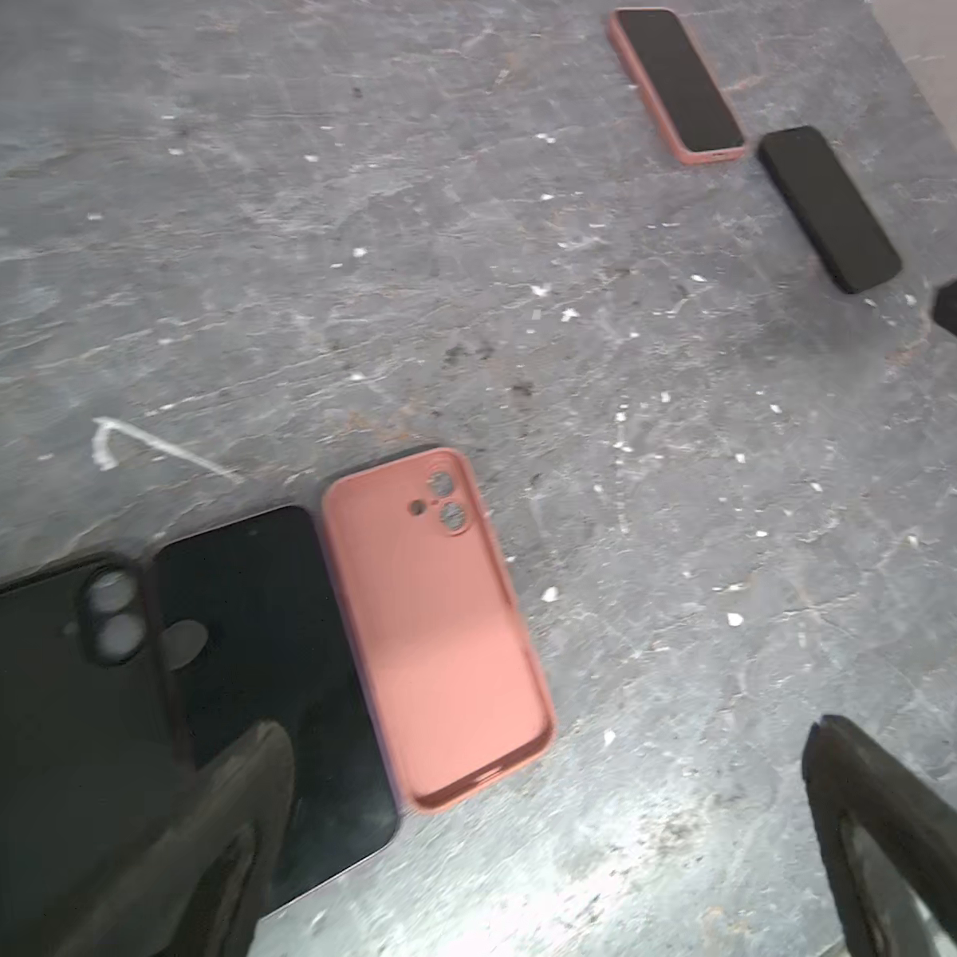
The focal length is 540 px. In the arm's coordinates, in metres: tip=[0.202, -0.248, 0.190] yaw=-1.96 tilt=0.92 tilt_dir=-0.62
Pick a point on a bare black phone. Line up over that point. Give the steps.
Bare black phone: pixel (275, 662)
Where the gripper would land: (443, 730)
Offset right in the image ≈ -0.076 m
Offset up in the image ≈ 0.027 m
Image right, in the arm's axes = (cos(yaw), sin(yaw)) = (cos(-1.96), sin(-1.96)) = (-0.379, -0.925)
Image up, in the arm's axes = (-sin(yaw), cos(yaw)) = (0.925, -0.379)
Move = offset right · image right + offset up · image up = -0.076 · (-0.379, -0.925) + 0.027 · (0.925, -0.379) = (0.054, 0.060) m
New position = tip + move = (0.202, -0.248) + (0.054, 0.060) = (0.256, -0.188) m
Distance to move = √(0.054² + 0.060²) = 0.081 m
Already lined up (within 0.02 m)? 0.081 ≥ 0.02, so no
